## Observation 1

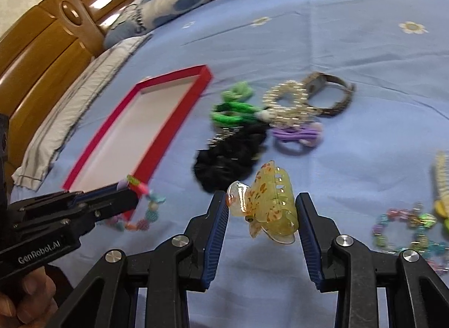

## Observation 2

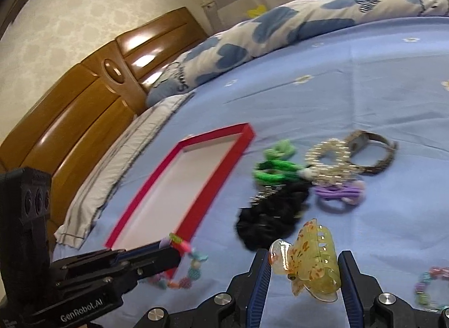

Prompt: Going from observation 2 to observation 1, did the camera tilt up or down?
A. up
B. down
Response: B

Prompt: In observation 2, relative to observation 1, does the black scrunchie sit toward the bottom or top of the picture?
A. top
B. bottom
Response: B

